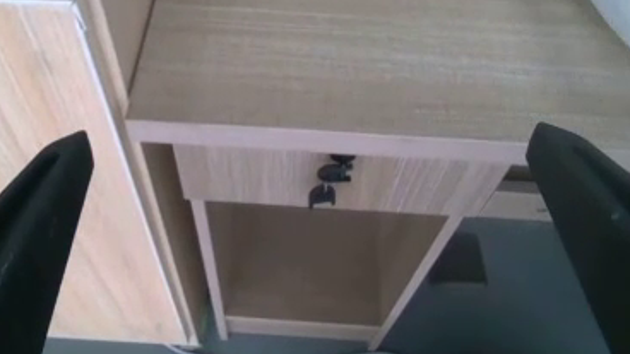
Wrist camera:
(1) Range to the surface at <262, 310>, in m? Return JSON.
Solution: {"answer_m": 0.927}
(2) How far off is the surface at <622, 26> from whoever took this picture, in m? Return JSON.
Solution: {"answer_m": 0.447}
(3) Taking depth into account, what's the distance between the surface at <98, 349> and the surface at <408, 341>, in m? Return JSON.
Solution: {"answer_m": 0.561}
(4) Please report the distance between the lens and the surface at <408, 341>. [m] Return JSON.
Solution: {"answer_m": 1.051}
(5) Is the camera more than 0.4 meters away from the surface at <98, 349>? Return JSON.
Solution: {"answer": true}
